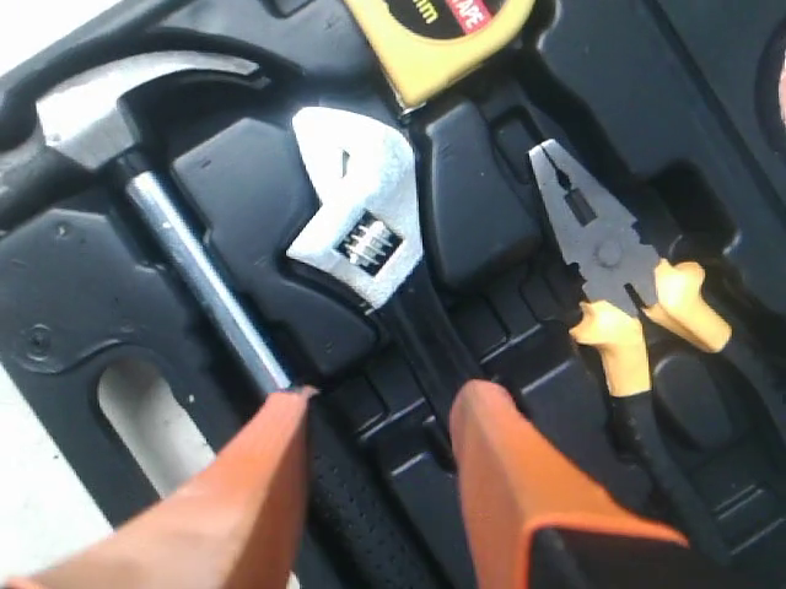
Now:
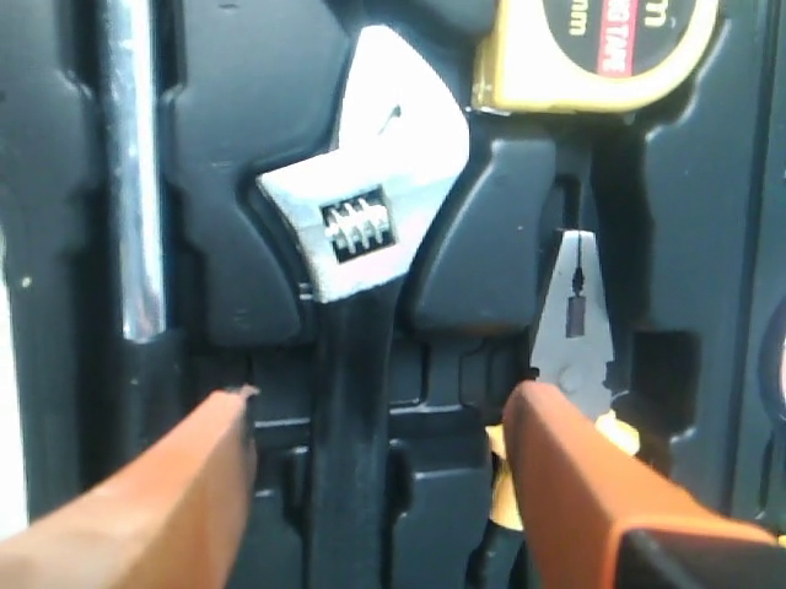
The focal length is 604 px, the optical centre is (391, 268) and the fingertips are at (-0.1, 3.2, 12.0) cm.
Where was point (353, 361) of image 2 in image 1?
[423, 337]
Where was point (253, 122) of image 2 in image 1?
[262, 222]
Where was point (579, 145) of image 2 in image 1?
[501, 83]
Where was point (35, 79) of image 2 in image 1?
[128, 279]
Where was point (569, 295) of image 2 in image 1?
[563, 194]
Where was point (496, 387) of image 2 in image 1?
[562, 294]
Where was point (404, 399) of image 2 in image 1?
[495, 342]
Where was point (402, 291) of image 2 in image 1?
[429, 269]
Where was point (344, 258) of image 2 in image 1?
[375, 270]
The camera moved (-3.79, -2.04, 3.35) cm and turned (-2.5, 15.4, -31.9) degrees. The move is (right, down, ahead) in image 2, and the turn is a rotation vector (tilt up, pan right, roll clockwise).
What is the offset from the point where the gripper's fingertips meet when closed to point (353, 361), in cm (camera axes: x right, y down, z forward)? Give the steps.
In image 1: (423, 337)
Lens distortion: small
Corrected for the turn = (423, 337) rotated by (2.5, -15.4, 31.9) degrees = (232, 275)
Parallax in x = 232 − 353 = -121 px
Pixels from centre = 232 − 391 = -159 px
Depth = (focal length × move right − pixels from centre × move ahead) / parallax = (604 × (-3.79) − (-159) × 3.35) / (-121) = (-2289.16 − (-532.65)) / (-121) = -1756.51 / (-121) = 14.5 cm
Right of the camera = (x − centre x) × depth / focal length = (353 − 391) × 14.5 / 604 = -0.9 cm
Down from the camera = (y − centre y) × depth / focal length = (361 − 268) × 14.5 / 604 = 2.2 cm
From the fingertips = (right, down, depth) − fingertips = (-0.9, 2.2, 14.5) − (-0.1, 3.2, 12.0) = (-0.8, -1.0, 2.5) cm
Is that point where the fingertips would close? no
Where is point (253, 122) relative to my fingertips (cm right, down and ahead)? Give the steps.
In image 1: (262, 222)
Lens distortion: small
Corrected for the turn = (262, 222) rotated by (2.5, -15.4, 31.9) degrees = (143, 77)
Parallax in x = 143 − 253 = -110 px
Pixels from centre = 143 − 391 = -248 px
Depth = (focal length × move right − pixels from centre × move ahead) / parallax = (604 × (-3.79) − (-248) × 3.35) / (-110) = (-2289.16 − (-830.8)) / (-110) = -1458.36 / (-110) = 13.3 cm
Right of the camera = (x − centre x) × depth / focal length = (253 − 391) × 13.3 / 604 = -3.0 cm
Down from the camera = (y − centre y) × depth / focal length = (122 − 268) × 13.3 / 604 = -3.2 cm
From the fingertips = (right, down, depth) − fingertips = (-3.0, -3.2, 13.3) − (-0.1, 3.2, 12.0) = (-2.9, -6.4, 1.3) cm
Is that point where the fingertips would close? no
